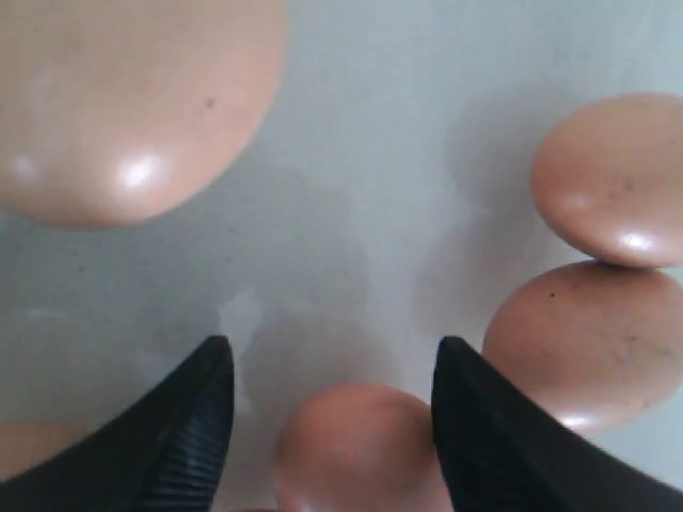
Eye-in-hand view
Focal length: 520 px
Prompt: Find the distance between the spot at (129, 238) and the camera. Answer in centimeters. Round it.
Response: ~12 centimeters

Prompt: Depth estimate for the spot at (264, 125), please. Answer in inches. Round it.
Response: ~5 inches

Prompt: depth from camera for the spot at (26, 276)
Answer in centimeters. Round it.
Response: ~11 centimeters

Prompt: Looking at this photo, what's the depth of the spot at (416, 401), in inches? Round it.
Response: ~5 inches

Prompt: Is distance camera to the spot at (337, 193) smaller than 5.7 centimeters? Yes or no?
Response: No

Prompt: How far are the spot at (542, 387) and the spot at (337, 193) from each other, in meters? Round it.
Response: ~0.07 meters

